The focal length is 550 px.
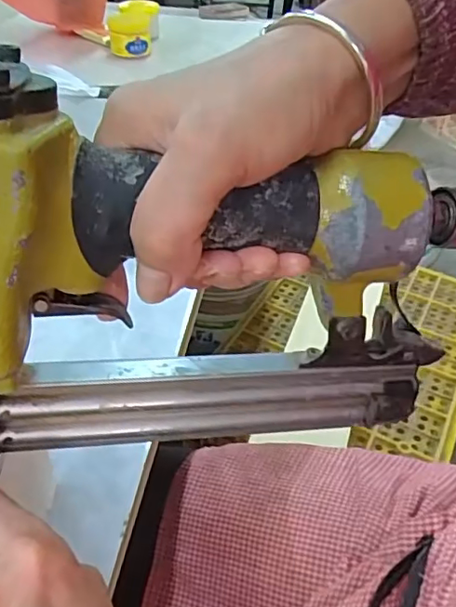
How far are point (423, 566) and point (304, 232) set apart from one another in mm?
241

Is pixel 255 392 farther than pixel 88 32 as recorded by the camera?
No

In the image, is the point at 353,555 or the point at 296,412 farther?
the point at 353,555

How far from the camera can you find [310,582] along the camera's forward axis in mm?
412

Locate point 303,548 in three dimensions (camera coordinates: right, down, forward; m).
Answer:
(0.057, 0.186, 0.435)

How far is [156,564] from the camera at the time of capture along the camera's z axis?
0.48 m

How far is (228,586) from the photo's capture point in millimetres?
456

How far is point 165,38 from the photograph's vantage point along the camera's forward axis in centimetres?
109.0

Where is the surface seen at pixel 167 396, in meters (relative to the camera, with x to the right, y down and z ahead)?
(-0.026, 0.040, 0.238)

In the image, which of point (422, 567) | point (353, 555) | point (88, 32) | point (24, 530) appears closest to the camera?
point (24, 530)

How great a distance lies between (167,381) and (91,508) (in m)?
0.16

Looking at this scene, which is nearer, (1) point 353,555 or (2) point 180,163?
(2) point 180,163

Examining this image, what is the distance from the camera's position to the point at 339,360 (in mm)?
254

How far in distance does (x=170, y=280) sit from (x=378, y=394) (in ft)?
0.43

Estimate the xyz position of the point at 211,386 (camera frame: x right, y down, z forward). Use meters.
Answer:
(-0.007, 0.036, 0.242)

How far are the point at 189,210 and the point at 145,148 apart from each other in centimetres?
3.6

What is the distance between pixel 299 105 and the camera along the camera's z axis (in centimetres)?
17.1

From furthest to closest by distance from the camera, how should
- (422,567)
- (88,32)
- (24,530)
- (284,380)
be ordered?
(88,32) > (422,567) > (284,380) > (24,530)

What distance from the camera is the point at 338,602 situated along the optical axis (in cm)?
37.7

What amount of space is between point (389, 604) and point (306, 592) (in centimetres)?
8.1

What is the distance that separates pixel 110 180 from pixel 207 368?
102 millimetres

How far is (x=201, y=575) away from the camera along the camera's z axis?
465 millimetres

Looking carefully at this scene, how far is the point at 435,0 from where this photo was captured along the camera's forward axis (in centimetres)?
19.3
